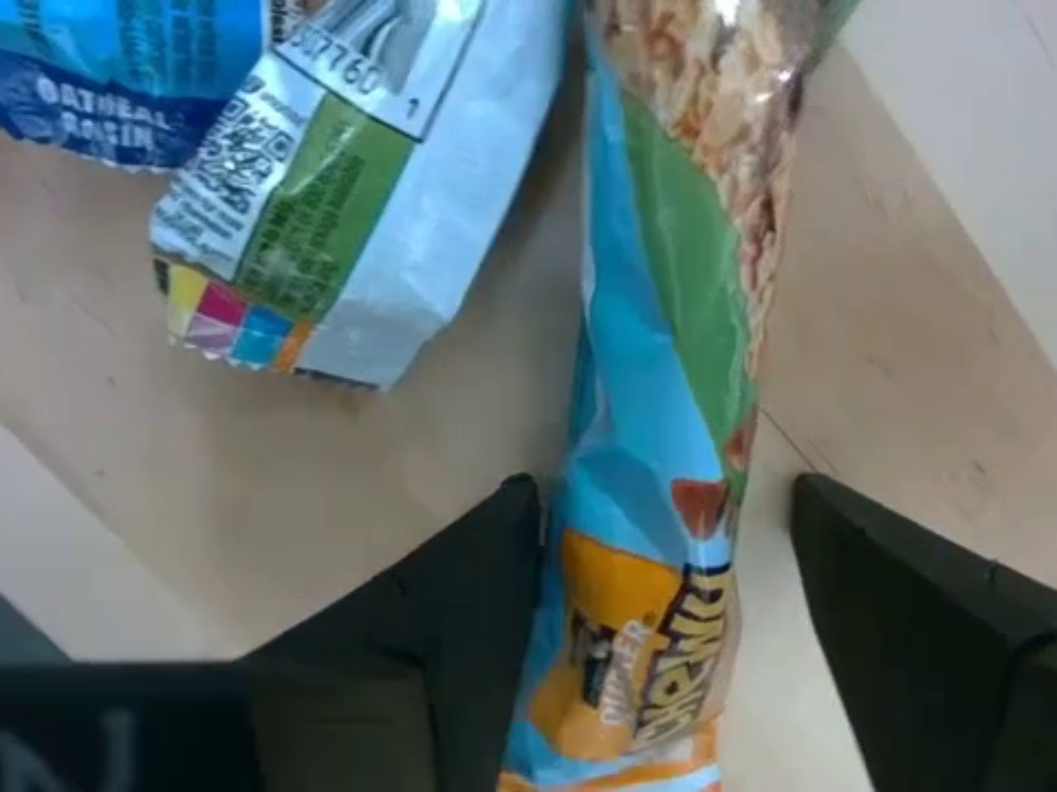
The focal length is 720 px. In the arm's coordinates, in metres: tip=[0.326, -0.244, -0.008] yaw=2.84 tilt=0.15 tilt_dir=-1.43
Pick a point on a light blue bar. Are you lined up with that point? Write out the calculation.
Light blue bar: pixel (663, 397)
Spot straight below the gripper: (683, 513)
Gap right in the image ~ -0.003 m
Gap up in the image ~ 0.024 m
Image right, in the arm's axes = (cos(yaw), sin(yaw)) = (cos(2.84), sin(2.84)) = (-0.955, 0.297)
Image up, in the arm's axes = (-sin(yaw), cos(yaw)) = (-0.297, -0.955)
Move = gap right * image right + gap up * image up = -0.003 * (-0.955, 0.297) + 0.024 * (-0.297, -0.955) = (-0.004, -0.024) m
Target = tip + move = (0.326, -0.244) + (-0.004, -0.024) = (0.322, -0.268) m
Length of the move = sqrt((-0.004)**2 + (-0.024)**2) = 0.024 m
Lined up (within 0.02 m)? 0.024 >= 0.02, so no
